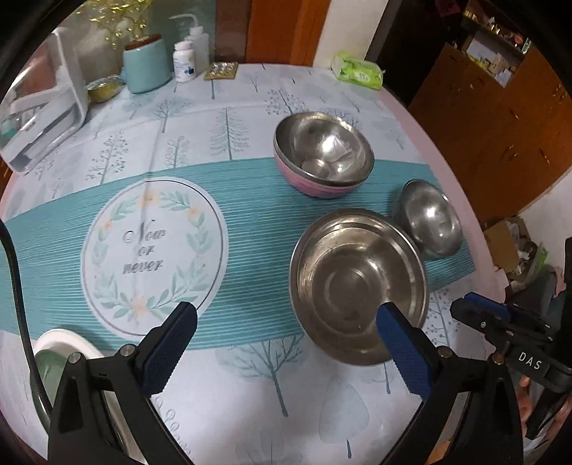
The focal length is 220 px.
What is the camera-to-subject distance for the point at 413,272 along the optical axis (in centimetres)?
21.1

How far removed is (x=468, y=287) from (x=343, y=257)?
9.87 inches

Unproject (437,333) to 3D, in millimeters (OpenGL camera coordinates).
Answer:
(207, -123, -227)

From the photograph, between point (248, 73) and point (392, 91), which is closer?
point (248, 73)

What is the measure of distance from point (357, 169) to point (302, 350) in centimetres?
21.0

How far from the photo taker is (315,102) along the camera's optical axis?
381mm

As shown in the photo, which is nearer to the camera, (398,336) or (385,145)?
(398,336)

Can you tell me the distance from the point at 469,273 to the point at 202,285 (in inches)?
15.98

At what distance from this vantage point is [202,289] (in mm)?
211

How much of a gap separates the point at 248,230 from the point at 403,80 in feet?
9.603

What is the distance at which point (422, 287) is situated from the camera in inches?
7.83

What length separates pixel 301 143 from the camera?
25.0cm

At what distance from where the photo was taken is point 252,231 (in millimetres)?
246

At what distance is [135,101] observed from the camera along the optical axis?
0.325 meters

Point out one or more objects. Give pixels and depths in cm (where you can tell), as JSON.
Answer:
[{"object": "wide steel bowl", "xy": [358, 283], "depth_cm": 23.6}, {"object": "teal jar", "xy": [147, 64]}, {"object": "white pill bottle", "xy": [184, 61]}, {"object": "squeeze bottle", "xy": [197, 39]}, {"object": "green tissue pack", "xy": [358, 70], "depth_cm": 43.8}, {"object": "pink bowl", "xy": [322, 154], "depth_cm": 26.4}]

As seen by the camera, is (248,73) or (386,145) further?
(248,73)

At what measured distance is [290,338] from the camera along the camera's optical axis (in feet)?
0.675

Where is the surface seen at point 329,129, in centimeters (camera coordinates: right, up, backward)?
(5.8, 14.6, -25.5)
